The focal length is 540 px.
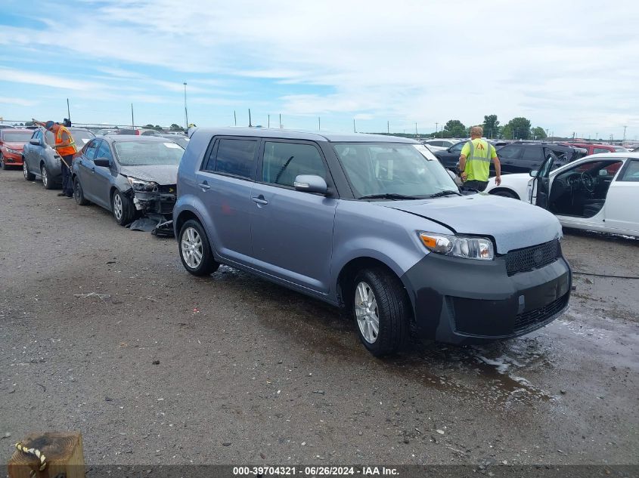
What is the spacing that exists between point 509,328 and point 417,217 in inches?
40.8

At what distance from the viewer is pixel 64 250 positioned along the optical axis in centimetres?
791

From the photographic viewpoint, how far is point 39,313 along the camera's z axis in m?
5.27

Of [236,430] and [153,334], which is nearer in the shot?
[236,430]

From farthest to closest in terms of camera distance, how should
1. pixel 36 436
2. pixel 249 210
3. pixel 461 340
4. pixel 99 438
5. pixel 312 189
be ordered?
pixel 249 210 → pixel 312 189 → pixel 461 340 → pixel 99 438 → pixel 36 436

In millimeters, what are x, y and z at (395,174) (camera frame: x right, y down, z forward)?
(697, -592, 4965)

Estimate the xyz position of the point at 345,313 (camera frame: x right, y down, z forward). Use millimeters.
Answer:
(262, 735, 5340)

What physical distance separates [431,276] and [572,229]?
292 inches

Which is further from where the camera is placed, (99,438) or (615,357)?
(615,357)

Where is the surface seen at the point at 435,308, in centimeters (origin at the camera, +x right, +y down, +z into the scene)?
(83, 49, 382)

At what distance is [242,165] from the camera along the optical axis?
5.68 metres

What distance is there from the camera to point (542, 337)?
4.86 metres

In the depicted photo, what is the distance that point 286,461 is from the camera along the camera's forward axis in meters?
3.04

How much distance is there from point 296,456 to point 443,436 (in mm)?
913

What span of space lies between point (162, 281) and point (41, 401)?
288 cm

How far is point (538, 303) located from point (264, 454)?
2.30m

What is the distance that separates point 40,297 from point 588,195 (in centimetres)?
870

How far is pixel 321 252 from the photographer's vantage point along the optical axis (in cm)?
465

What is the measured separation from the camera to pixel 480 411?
3576mm

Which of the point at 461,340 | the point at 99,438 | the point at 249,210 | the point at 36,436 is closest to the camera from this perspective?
the point at 36,436

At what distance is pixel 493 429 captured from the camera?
3373 millimetres

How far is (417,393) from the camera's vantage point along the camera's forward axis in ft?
12.5

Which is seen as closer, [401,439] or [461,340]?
[401,439]
